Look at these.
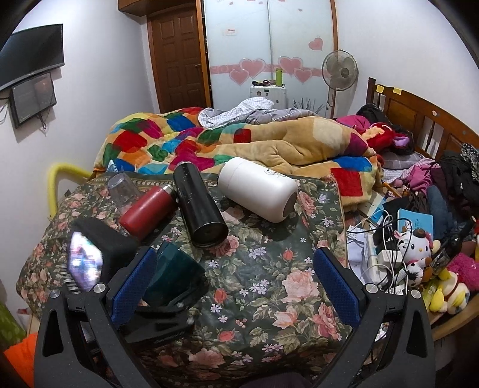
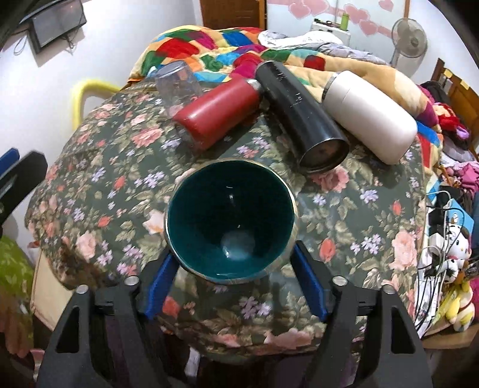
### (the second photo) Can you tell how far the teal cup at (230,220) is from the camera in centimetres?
14.2 centimetres

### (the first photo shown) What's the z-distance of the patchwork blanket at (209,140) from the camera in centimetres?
79.6 centimetres

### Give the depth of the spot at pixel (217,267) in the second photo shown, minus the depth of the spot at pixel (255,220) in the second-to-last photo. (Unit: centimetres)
-22.4 centimetres

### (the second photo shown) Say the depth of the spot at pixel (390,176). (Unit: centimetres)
19.0 centimetres

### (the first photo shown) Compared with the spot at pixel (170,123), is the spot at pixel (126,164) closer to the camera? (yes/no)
yes

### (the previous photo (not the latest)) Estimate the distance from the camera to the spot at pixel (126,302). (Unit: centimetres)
7.1 centimetres

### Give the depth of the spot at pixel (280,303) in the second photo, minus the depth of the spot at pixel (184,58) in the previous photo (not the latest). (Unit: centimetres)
-187.6 centimetres

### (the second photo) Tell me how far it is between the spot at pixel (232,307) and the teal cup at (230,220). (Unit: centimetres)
8.2 centimetres

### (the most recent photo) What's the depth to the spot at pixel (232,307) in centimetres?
14.7 centimetres

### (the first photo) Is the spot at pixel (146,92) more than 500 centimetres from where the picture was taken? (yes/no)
no

